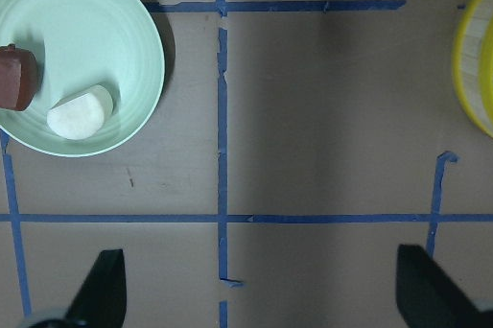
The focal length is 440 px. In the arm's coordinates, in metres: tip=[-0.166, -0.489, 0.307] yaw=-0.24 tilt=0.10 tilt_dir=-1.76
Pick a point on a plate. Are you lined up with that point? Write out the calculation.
Plate: at (89, 32)
Going straight down, the gripper lands at: (234, 90)
Gap right in the picture ≈ -0.148 m
Gap up in the picture ≈ 0.065 m
Picture right, in the arm's axes = (cos(yaw), sin(yaw)) = (cos(-0.24), sin(-0.24)) = (0.971, -0.238)
Picture up, in the arm's axes = (-sin(yaw), cos(yaw)) = (0.238, 0.971)
Move = gap right * picture right + gap up * picture up = -0.148 * (0.971, -0.238) + 0.065 * (0.238, 0.971) = (-0.128, 0.098) m
New position = tip + move = (-0.166, -0.489) + (-0.128, 0.098) = (-0.294, -0.391) m
Distance to move = sqrt((-0.128)^2 + 0.098^2) = 0.161 m
Lined up (within 0.02 m)? 0.161 >= 0.02, so no
